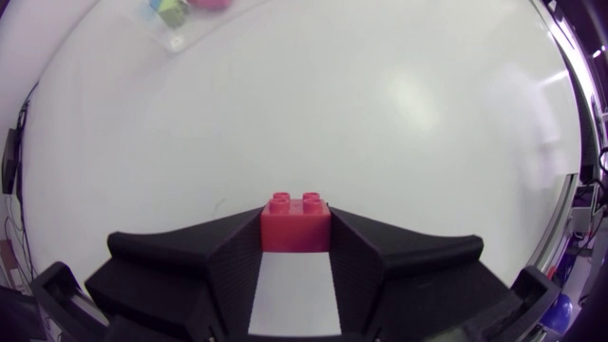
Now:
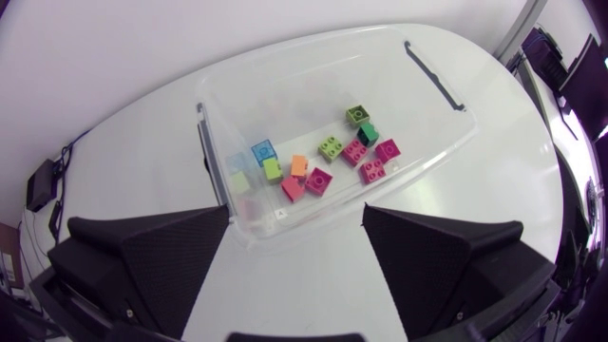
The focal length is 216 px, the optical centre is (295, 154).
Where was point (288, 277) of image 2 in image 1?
[178, 119]
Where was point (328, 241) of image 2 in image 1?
[233, 52]
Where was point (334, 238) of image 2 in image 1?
[244, 47]
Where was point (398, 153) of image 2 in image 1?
out of view
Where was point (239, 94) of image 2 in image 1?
out of view
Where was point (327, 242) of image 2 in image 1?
[232, 54]
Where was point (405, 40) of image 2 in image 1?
out of view
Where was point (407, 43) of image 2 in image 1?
out of view
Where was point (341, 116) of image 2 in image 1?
out of view
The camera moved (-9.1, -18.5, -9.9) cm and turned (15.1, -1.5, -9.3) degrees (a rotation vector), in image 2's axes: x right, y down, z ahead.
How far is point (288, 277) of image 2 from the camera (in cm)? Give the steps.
Match in image 1: (178, 119)
Lens distortion: too large to triangulate
Depth ≈ 28.4 cm
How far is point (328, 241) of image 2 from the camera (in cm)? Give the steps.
Match in image 1: (233, 52)
Lens distortion: too large to triangulate
Depth ≈ 30.4 cm
